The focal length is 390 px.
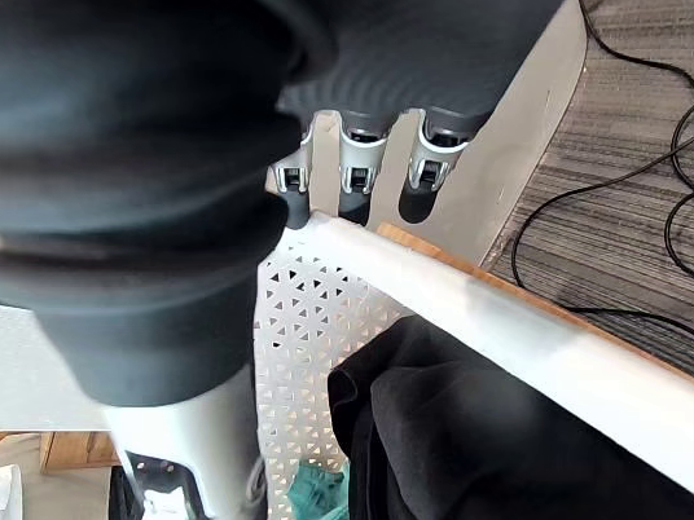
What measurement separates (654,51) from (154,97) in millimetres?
748

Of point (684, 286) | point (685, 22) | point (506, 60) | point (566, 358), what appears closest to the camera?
point (506, 60)

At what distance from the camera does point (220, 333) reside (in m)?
0.061

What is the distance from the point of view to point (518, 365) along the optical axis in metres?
0.102

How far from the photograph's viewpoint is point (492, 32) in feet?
0.222

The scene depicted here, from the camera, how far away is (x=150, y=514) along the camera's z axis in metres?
0.075

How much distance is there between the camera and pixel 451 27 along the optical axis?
0.215 ft

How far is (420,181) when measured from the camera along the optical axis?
173 millimetres

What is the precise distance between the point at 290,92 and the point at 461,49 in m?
0.031

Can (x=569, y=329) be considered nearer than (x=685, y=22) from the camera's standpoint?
Yes

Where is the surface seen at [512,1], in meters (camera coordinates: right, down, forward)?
(0.026, -0.040, 0.062)

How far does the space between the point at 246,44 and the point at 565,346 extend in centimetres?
9.4

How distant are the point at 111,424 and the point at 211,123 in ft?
0.173

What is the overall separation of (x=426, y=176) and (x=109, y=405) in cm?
14.2

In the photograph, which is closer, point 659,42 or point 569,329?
point 569,329

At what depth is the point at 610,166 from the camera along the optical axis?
0.571 metres

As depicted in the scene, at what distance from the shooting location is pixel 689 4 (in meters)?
0.537

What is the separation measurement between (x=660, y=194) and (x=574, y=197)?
0.114m

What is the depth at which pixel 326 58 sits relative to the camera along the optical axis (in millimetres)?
64

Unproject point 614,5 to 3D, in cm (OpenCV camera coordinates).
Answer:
(42.4, -40.3, 62.3)

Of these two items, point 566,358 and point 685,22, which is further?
point 685,22

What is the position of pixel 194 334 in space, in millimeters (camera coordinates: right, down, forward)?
(-23, 11, 58)

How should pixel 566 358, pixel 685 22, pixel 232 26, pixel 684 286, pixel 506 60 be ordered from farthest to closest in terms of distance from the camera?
pixel 685 22, pixel 684 286, pixel 566 358, pixel 506 60, pixel 232 26
